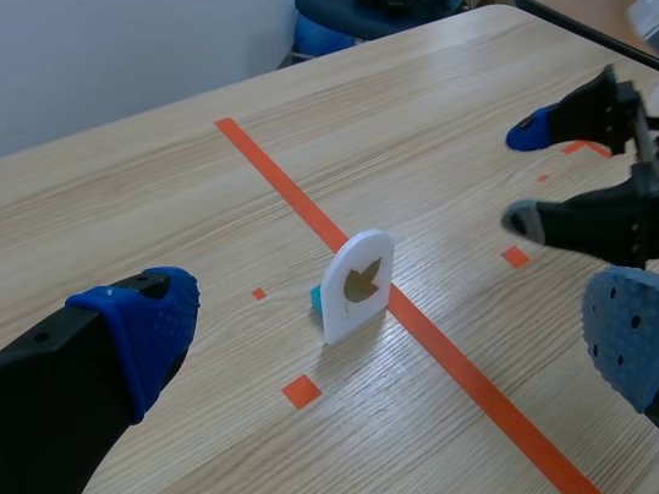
Query: Is point <226, 385> more distant from the camera than 10 cm?
A) No
B) Yes
Result: B) Yes
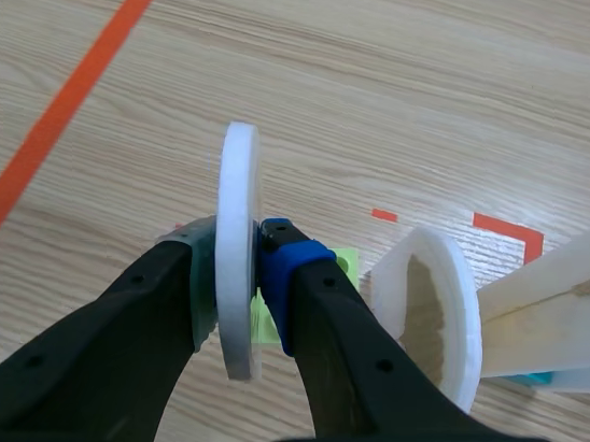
Query: Is point <463, 125> more distant from the camera than 17 cm?
A) No
B) Yes
Result: B) Yes
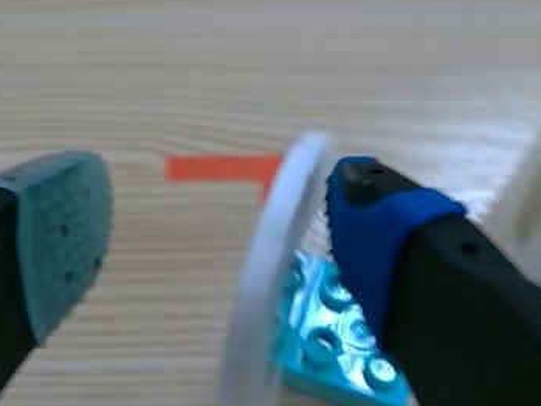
Query: Is the cyan brick at pixel <332, 335> more distant from the camera than 7 cm?
A) Yes
B) No
Result: A) Yes
